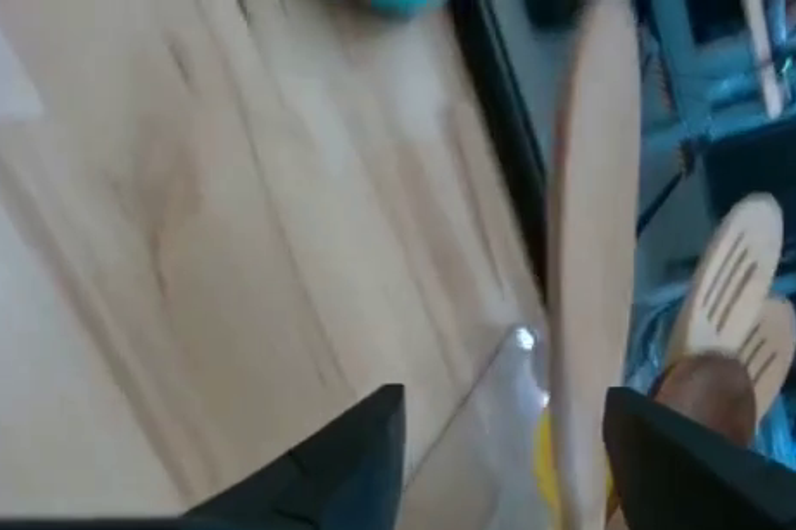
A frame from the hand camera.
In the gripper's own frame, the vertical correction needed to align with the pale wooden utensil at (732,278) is 2.1 cm down.
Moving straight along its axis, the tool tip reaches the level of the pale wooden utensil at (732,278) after 15.4 cm.
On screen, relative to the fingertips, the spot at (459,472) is lower.
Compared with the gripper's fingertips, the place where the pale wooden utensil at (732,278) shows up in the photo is higher.
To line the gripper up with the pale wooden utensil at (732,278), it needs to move 11.8 cm right.
